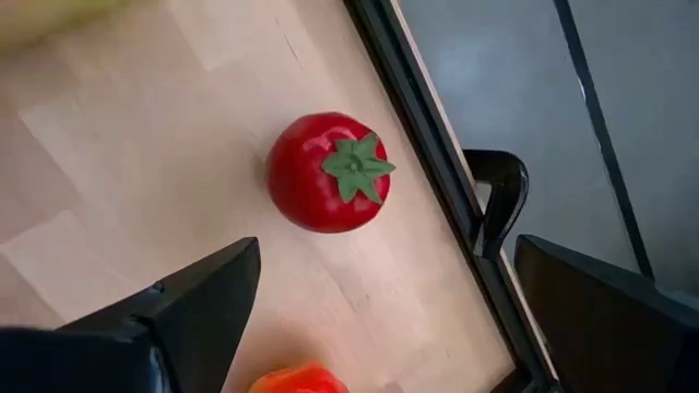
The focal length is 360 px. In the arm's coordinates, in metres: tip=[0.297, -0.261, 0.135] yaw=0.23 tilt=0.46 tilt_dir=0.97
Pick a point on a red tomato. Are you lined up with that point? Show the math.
Red tomato: at (326, 173)
Going straight down, the gripper lands at: (314, 222)
Gap right in the picture ≈ 0.004 m
Gap up in the picture ≈ 0.027 m
Picture right, in the arm's axes = (cos(yaw), sin(yaw)) = (cos(0.23), sin(0.23)) = (0.974, 0.228)
Picture up, in the arm's axes = (-sin(yaw), cos(yaw)) = (-0.228, 0.974)
Move = gap right × picture right + gap up × picture up = 0.004 × (0.974, 0.228) + 0.027 × (-0.228, 0.974) = (-0.002, 0.027) m
Target = tip + move = (0.297, -0.261) + (-0.002, 0.027) = (0.295, -0.234) m
Distance to move = √((-0.002)² + 0.027²) = 0.027 m
Lined up (within 0.02 m)? 0.027 ≥ 0.02, so no
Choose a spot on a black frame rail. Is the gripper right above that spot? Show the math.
Black frame rail: at (438, 164)
Going straight down, the gripper lands at: (314, 222)
Gap right in the picture ≈ 0.102 m
Gap up in the picture ≈ 0.034 m
Picture right, in the arm's axes = (cos(yaw), sin(yaw)) = (cos(0.23), sin(0.23)) = (0.974, 0.228)
Picture up, in the arm's axes = (-sin(yaw), cos(yaw)) = (-0.228, 0.974)
Move = gap right × picture right + gap up × picture up = 0.102 × (0.974, 0.228) + 0.034 × (-0.228, 0.974) = (0.092, 0.056) m
Target = tip + move = (0.297, -0.261) + (0.092, 0.056) = (0.389, -0.205) m
Distance to move = √(0.092² + 0.056²) = 0.108 m
Lined up (within 0.02 m)? 0.108 ≥ 0.02, so no
